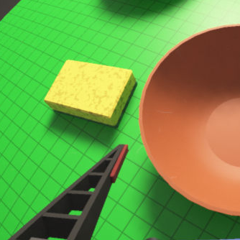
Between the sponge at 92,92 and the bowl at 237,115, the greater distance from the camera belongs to the sponge.
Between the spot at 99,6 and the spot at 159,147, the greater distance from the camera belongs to the spot at 99,6.
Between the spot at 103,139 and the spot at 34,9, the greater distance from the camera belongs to the spot at 34,9.
